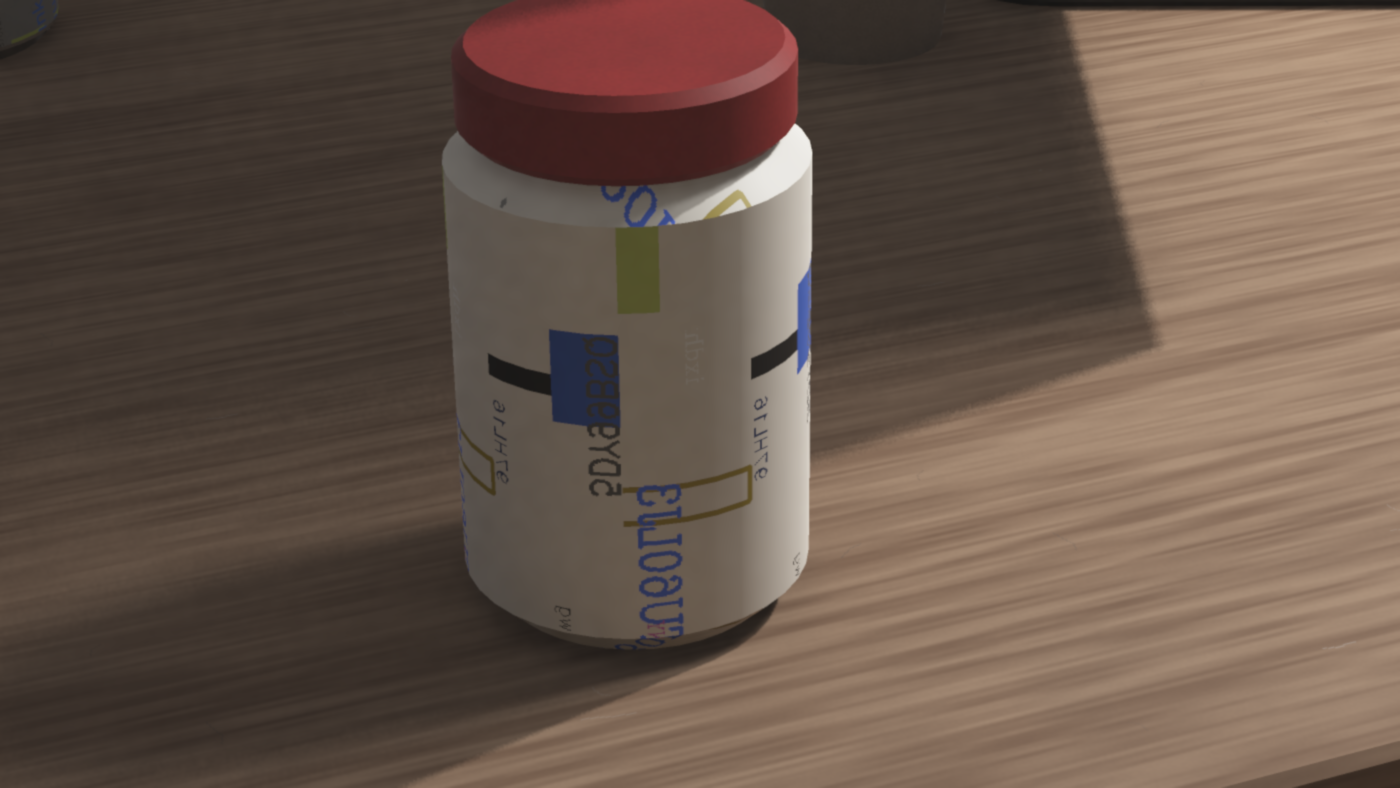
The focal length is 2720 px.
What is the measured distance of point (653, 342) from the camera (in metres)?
0.430

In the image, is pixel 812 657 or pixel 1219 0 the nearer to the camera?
pixel 812 657

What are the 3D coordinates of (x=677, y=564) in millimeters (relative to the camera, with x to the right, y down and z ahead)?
(-4, 28, 450)

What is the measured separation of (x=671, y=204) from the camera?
1.387 ft

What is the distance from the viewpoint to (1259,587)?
479 mm

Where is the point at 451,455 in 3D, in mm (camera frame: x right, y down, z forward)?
(-48, 12, 525)

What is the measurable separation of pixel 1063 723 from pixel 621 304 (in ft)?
0.327

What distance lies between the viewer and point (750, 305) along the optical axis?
0.435 metres

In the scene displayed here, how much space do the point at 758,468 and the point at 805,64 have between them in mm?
280

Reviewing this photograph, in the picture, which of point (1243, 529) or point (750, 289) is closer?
point (750, 289)

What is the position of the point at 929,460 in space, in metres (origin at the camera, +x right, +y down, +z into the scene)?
(0.044, 0.013, 0.522)

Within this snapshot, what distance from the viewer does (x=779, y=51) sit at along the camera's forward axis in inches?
17.00

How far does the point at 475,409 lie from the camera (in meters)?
0.452

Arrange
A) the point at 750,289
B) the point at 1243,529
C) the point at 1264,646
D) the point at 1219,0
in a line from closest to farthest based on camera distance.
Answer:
the point at 750,289 → the point at 1264,646 → the point at 1243,529 → the point at 1219,0

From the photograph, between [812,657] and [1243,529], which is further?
[1243,529]

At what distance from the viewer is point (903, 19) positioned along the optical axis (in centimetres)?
70.7

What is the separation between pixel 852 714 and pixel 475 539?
2.84 inches

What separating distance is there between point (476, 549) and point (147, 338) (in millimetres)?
137

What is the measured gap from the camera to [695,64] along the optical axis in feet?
1.401

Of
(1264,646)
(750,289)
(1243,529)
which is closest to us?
(750,289)

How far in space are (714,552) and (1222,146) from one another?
257mm

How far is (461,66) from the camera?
1.414 ft

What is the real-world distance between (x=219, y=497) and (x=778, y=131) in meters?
0.144
